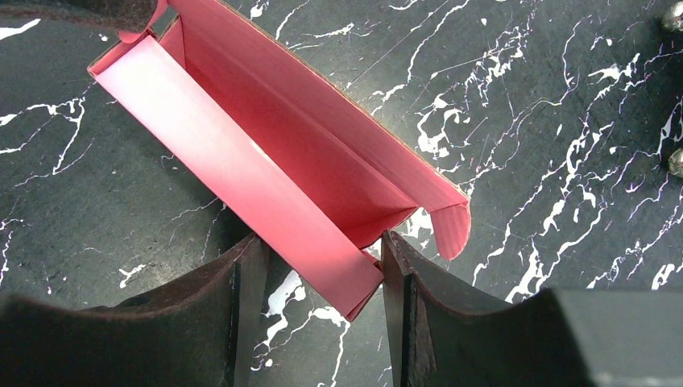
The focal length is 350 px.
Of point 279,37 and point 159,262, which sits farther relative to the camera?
point 279,37

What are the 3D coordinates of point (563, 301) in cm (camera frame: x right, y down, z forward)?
(2.4, 1.1, 3.7)

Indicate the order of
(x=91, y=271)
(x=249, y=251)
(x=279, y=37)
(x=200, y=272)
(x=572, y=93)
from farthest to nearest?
1. (x=572, y=93)
2. (x=279, y=37)
3. (x=91, y=271)
4. (x=249, y=251)
5. (x=200, y=272)

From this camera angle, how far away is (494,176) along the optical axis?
0.828 feet

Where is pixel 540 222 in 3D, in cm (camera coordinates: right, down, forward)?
(15.1, 2.0, 26.4)

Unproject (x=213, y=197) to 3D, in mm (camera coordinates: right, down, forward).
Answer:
(-72, 0, 196)

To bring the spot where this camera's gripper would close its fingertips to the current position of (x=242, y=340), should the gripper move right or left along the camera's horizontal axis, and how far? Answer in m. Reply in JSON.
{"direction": "left", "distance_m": 0.024}

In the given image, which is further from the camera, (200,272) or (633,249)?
(633,249)

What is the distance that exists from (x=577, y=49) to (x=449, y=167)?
0.512 ft

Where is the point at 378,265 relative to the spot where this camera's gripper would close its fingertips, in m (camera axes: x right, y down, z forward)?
(0.022, 0.010, -0.011)

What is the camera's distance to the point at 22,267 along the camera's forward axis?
0.169m

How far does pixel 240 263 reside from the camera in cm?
10.7

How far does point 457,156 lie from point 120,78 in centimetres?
20.1

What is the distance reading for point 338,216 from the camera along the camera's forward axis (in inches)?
6.16

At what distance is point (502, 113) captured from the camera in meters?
0.255

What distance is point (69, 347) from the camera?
4.4 cm

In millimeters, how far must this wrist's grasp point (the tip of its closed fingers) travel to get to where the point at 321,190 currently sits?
21

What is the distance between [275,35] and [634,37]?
1.011ft

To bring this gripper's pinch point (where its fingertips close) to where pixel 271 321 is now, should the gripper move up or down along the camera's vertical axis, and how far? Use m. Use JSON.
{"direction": "down", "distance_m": 0.055}

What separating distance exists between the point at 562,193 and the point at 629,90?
11.7 centimetres

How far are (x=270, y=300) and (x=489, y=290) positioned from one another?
0.154 metres

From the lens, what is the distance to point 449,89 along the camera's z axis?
0.794 feet

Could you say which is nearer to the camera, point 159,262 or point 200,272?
point 200,272

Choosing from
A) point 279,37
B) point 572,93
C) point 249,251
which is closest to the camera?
point 249,251

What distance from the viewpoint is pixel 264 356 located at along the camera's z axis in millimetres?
202

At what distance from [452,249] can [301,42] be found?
15.4 centimetres

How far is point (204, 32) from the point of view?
0.116 metres
